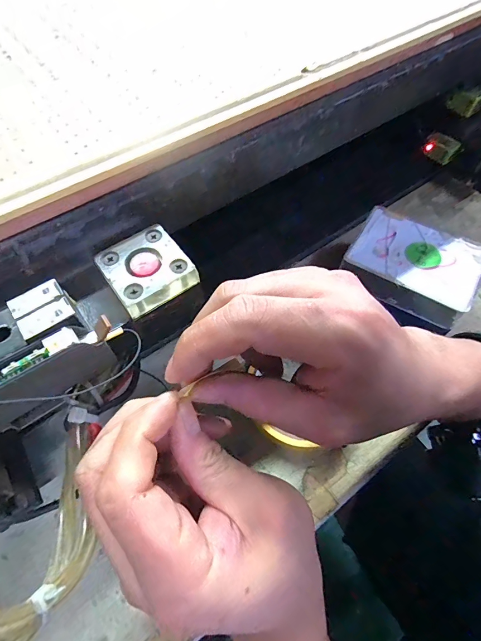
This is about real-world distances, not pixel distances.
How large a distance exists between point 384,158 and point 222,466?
409 mm

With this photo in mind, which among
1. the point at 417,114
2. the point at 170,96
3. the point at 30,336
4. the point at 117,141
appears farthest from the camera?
the point at 417,114

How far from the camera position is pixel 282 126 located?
0.717ft

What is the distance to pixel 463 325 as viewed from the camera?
1.080ft

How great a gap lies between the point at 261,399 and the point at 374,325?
0.06 metres

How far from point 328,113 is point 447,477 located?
504 millimetres

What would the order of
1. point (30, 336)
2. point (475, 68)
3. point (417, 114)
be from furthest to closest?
point (417, 114), point (475, 68), point (30, 336)

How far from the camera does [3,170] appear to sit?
17.5 cm

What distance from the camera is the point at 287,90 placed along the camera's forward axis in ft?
0.71

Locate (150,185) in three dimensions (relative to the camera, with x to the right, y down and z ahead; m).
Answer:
(-0.049, -0.073, 0.190)

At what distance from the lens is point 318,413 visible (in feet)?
0.52

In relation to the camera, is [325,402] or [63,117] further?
[63,117]

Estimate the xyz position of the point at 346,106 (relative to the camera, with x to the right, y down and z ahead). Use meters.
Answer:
(0.072, -0.146, 0.240)

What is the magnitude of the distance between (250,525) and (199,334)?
85 mm

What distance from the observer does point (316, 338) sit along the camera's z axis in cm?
13.7

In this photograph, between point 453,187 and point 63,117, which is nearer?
point 63,117

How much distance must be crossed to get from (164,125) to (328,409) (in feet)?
0.56

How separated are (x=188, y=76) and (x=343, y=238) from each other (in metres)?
0.22

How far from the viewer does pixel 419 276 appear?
0.29 metres

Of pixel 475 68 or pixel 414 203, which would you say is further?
pixel 414 203

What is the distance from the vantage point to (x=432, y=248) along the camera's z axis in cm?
30.7

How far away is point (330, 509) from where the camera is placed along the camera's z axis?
0.25 metres

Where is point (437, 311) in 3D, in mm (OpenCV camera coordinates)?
(162, -8, 290)
